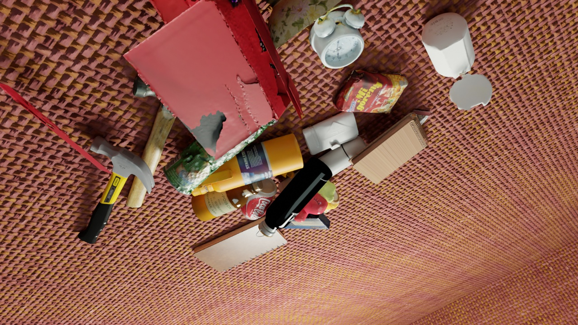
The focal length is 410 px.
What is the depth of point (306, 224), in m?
1.056
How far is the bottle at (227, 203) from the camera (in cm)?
90.3
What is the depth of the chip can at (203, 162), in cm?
75.2
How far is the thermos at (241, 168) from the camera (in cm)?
84.2
